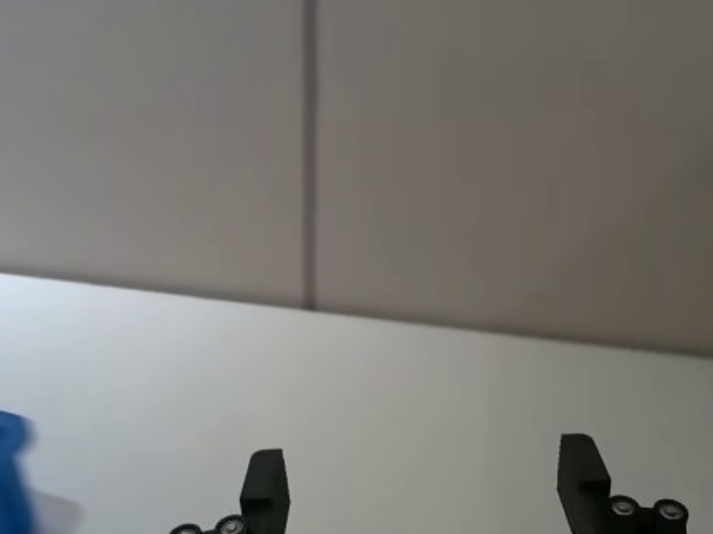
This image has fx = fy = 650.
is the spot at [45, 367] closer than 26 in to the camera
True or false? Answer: True.
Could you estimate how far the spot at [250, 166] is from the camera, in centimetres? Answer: 52.3 cm from the camera.
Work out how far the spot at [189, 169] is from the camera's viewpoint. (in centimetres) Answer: It's about 53.6 cm away.
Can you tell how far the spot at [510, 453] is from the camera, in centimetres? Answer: Roughly 42.6 cm.
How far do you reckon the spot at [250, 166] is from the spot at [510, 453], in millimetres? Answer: It's about 293 mm.
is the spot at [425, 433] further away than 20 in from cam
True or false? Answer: False.
